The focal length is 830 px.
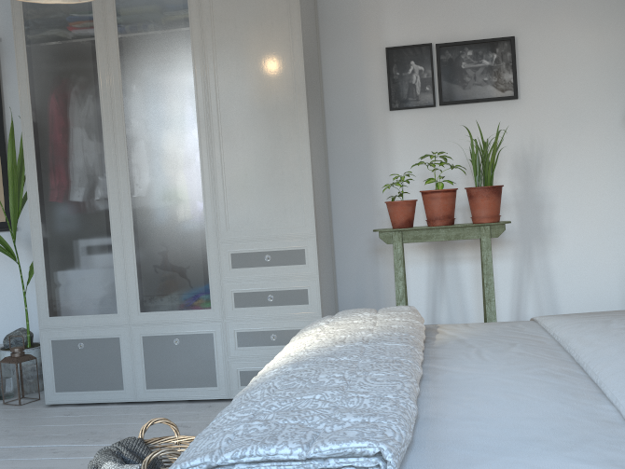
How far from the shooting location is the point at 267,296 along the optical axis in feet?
12.9

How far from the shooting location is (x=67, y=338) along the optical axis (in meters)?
4.11

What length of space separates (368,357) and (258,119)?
2.32 metres

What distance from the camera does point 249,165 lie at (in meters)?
3.92

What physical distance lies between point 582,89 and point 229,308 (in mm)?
2181

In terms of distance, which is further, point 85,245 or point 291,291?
point 85,245

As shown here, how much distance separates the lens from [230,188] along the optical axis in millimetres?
3942

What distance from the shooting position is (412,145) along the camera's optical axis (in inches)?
179

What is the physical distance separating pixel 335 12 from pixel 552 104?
4.19ft

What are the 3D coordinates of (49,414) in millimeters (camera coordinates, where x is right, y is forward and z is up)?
(-1269, 3983, -870)

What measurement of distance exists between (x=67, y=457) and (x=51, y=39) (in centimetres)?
477

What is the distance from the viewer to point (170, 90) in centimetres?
670

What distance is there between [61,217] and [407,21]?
3.74 metres

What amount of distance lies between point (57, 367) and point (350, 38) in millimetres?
2331

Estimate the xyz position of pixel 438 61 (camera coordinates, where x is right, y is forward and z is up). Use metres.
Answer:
(0.68, 4.46, 0.93)

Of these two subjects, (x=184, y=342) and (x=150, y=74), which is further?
(x=150, y=74)

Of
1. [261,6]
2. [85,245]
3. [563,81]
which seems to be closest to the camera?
[261,6]

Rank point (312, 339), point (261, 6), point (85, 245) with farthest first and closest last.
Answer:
point (85, 245) > point (261, 6) > point (312, 339)

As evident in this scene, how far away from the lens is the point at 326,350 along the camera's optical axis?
1883mm

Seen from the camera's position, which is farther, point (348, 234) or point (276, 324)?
point (348, 234)

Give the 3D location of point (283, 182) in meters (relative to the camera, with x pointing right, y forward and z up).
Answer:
(-0.14, 3.90, 0.25)

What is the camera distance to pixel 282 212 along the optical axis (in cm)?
391

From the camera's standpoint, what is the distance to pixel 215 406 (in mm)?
3905
